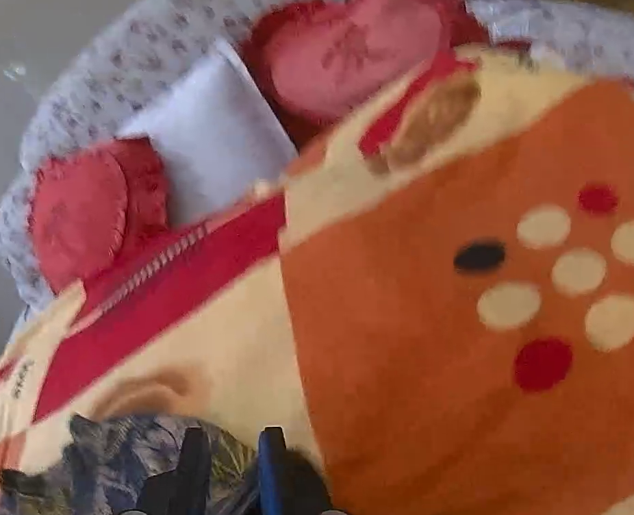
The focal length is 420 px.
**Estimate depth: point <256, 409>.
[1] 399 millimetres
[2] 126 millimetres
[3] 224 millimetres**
3

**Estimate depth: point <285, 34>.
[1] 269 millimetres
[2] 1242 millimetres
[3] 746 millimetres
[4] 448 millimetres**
3

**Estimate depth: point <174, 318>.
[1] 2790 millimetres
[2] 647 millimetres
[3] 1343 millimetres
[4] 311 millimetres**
4

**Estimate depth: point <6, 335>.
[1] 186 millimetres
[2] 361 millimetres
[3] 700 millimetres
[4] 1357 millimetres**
4

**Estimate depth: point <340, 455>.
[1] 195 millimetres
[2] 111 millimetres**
1

